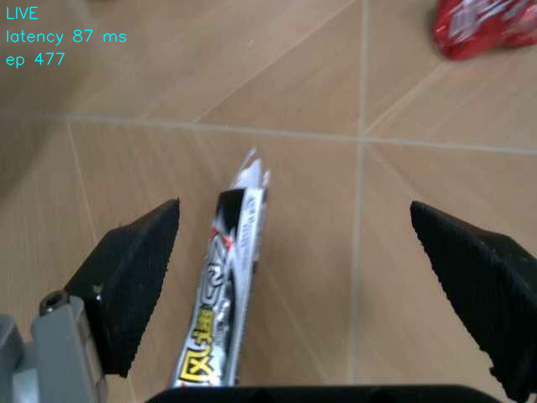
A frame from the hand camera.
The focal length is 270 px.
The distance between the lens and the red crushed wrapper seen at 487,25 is 289 millimetres.
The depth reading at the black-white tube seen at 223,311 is 197 millimetres.
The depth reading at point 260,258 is 261 millimetres.
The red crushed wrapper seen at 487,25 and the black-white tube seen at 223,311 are 353 millimetres apart.
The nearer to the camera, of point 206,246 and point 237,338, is point 237,338.
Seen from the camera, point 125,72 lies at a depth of 396 millimetres.
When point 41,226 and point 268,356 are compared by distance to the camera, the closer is point 268,356.
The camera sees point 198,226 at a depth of 284 millimetres.
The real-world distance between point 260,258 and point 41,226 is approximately 268 millimetres.
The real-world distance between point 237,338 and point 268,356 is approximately 48 millimetres.
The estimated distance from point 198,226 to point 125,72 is 241 millimetres.
